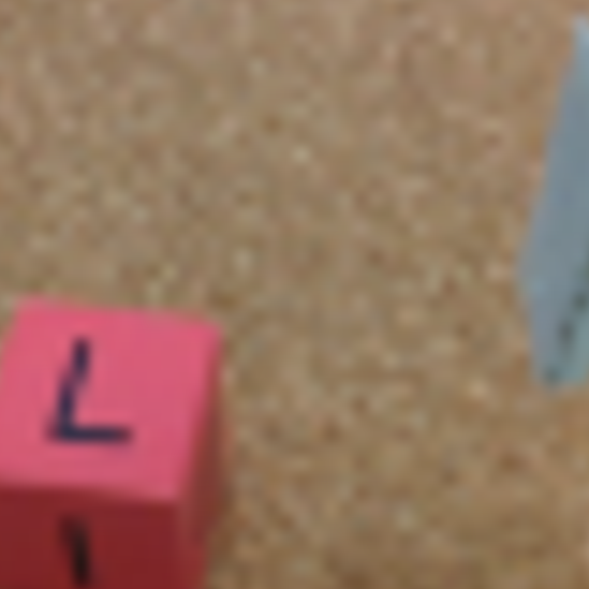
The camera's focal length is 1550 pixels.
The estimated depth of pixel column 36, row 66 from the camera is 13.4 in.
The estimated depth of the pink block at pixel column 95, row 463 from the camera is 8.8 in.
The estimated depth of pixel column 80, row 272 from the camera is 11.8 in.
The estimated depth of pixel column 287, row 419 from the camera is 10.9 in.
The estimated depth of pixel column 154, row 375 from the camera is 9.2 in.
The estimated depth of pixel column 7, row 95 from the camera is 13.1 in.
